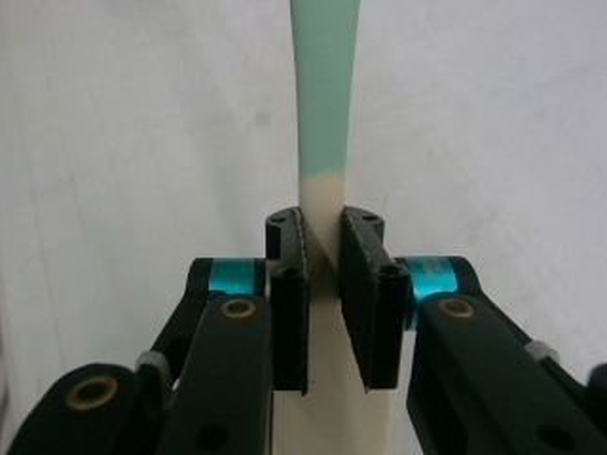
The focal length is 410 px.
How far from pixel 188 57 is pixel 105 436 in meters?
0.257

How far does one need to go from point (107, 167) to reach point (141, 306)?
0.086m

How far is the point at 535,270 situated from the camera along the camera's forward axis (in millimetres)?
190

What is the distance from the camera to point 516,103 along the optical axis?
0.231 m

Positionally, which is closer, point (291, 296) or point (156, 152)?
point (291, 296)

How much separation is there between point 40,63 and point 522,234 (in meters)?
0.308

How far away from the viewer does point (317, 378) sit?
10.0cm

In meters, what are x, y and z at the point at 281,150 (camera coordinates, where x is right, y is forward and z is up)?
(-0.012, 0.224, 0.042)

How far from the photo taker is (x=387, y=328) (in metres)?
0.075

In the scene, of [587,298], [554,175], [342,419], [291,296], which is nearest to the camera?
[291,296]

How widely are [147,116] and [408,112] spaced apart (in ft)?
0.496

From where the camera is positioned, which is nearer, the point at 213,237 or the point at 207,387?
the point at 207,387

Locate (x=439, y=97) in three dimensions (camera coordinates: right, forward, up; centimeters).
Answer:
(7.6, 23.6, 7.3)

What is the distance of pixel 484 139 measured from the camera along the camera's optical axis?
0.729 feet

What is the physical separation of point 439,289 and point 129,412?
57mm

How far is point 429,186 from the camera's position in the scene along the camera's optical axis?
8.30 inches

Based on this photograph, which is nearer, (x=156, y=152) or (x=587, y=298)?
(x=587, y=298)

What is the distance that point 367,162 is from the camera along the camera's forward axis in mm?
219

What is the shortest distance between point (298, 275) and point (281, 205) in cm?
13.6

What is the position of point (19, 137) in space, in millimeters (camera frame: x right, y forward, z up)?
(-172, 238, 55)

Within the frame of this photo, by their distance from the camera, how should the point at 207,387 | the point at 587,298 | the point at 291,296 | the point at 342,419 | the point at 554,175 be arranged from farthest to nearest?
the point at 554,175 > the point at 587,298 > the point at 342,419 > the point at 291,296 > the point at 207,387

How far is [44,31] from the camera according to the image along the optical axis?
0.912 ft

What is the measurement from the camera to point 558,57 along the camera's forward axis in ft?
0.801
